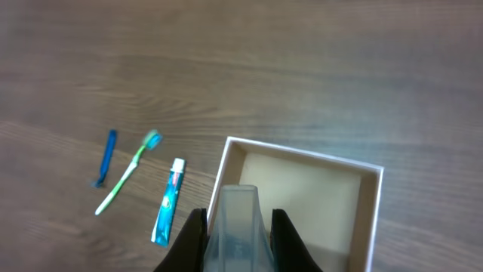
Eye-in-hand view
Q1. Sideways bump of the toothpaste tube with the gripper: leading edge is left or right, camera view?
A1. left

Q2. If this photo were printed as a transparency, would the toothpaste tube appear on the right or left when viewed face-up?
A2. left

Q3. Viewed in portrait after an anticlockwise quarter-turn, does the box at (x=319, y=185) lie toward the bottom or top?
A3. top

